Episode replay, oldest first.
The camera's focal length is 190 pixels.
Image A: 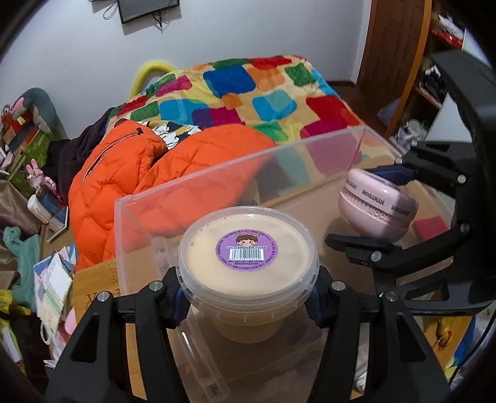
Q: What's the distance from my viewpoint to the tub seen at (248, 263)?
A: ~3.0 inches
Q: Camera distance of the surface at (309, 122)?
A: ~18.9 inches
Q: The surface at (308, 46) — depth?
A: ~50.9 inches
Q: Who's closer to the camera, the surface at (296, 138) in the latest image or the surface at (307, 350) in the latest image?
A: the surface at (307, 350) in the latest image
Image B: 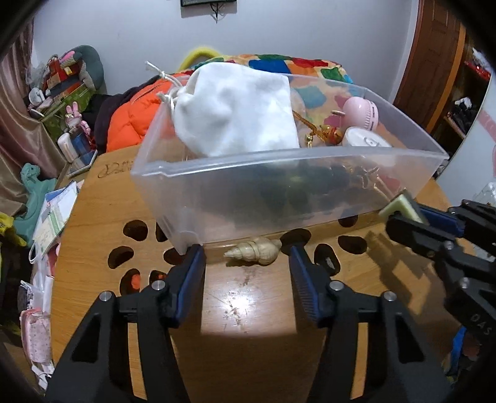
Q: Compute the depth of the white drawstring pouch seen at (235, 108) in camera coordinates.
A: ~4.1 inches
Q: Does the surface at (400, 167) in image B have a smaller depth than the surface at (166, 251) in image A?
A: yes
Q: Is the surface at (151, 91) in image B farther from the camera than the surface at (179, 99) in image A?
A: no
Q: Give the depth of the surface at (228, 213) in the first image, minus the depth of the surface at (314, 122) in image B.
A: -4.9 inches
